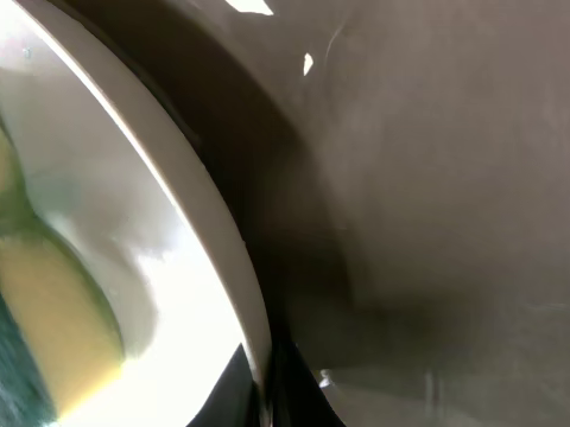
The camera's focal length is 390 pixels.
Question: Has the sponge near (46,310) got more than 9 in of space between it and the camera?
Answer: No

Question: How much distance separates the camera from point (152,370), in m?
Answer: About 0.118 m

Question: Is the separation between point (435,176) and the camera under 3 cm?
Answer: No

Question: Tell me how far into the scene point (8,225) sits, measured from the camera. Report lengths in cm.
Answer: About 10.7 cm

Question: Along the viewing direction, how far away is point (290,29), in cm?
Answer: About 6.3 cm

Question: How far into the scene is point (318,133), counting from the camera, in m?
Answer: About 0.068 m

